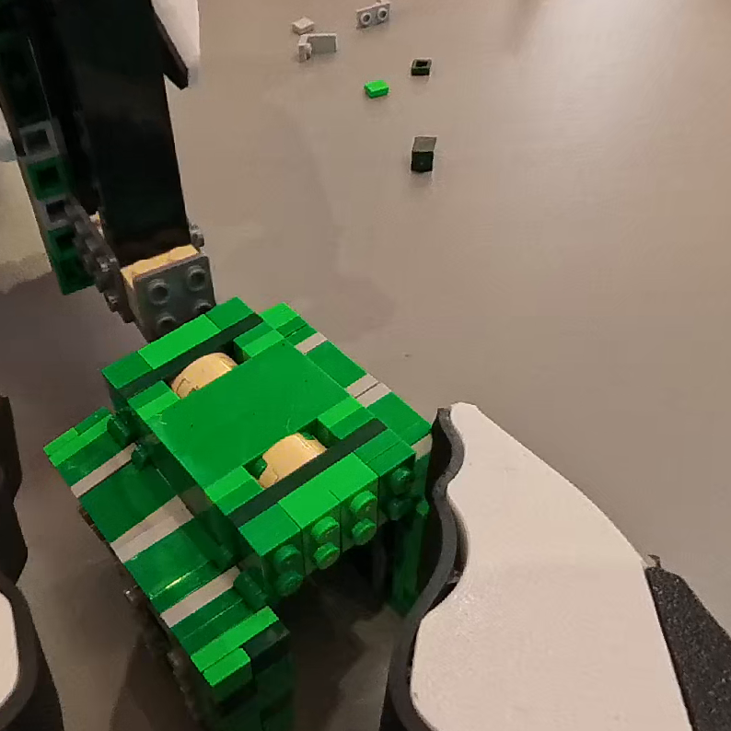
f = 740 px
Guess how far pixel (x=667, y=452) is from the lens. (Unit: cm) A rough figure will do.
21 centimetres

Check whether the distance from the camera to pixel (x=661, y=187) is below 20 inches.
Yes

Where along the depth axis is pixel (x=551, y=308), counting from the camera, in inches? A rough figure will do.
10 inches

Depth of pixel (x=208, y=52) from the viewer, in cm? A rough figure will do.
37 centimetres

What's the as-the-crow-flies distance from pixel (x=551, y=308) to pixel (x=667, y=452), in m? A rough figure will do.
0.06 metres

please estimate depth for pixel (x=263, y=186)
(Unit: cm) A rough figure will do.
29 centimetres

